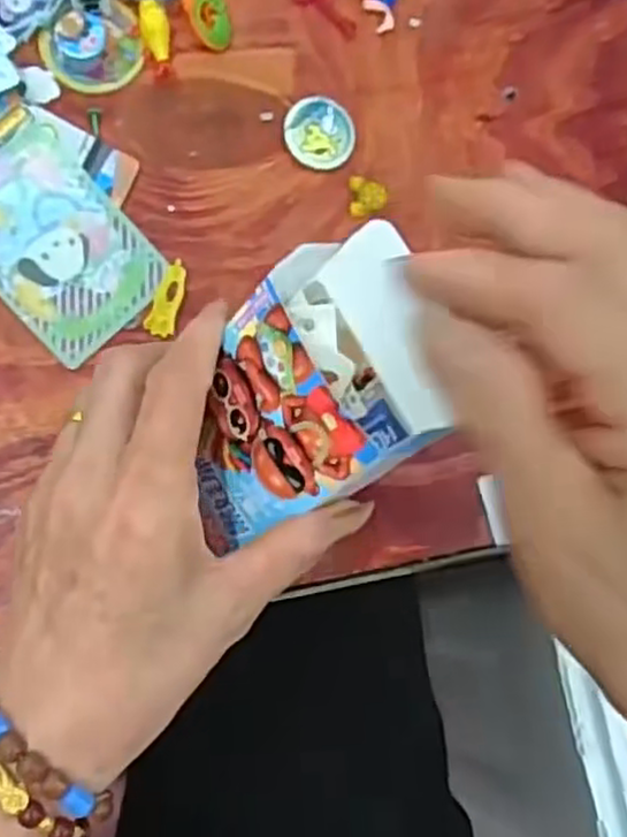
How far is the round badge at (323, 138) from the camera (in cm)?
36.0
